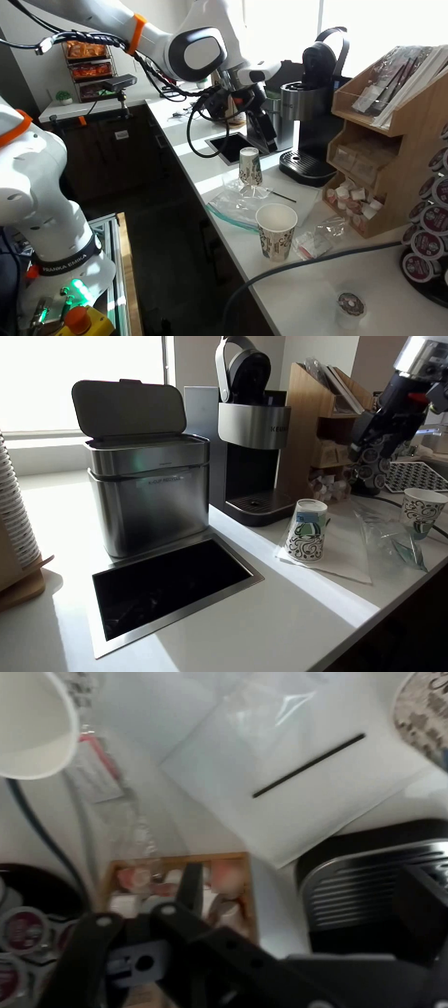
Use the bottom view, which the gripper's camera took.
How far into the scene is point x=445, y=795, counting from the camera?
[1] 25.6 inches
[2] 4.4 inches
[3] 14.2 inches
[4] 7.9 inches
3
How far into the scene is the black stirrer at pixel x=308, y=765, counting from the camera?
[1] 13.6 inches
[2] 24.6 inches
1
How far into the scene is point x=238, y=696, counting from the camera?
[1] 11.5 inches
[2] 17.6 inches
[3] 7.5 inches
1
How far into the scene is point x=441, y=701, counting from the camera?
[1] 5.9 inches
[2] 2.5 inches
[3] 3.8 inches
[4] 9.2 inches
4
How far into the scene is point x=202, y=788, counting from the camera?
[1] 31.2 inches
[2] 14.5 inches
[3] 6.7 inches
2
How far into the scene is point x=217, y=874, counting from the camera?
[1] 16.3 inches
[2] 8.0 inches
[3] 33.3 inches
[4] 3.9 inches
1
